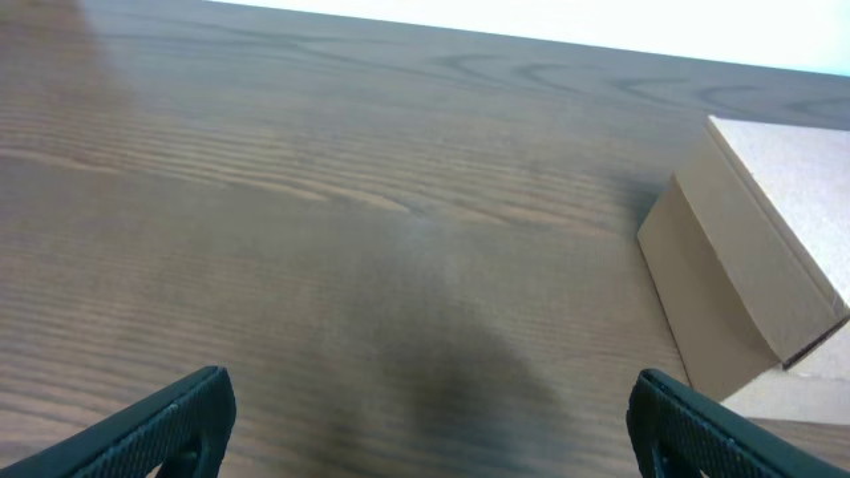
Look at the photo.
Operator check: the small white box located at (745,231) left or right of TCP?
Right.
How far does the hand have to reach forward to get level with the small white box in centimetres? A rough figure will do. Say it as you would aloud.
Eleven centimetres.
